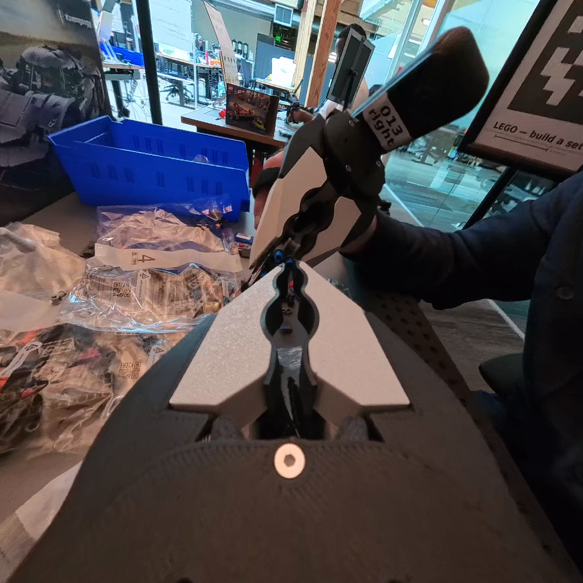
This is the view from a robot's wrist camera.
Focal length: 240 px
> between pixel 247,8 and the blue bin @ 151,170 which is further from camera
Looks like pixel 247,8.
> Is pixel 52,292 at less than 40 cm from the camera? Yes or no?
Yes.
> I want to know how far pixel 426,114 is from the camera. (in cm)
Around 16.7 cm.
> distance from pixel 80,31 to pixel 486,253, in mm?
731 mm or so.
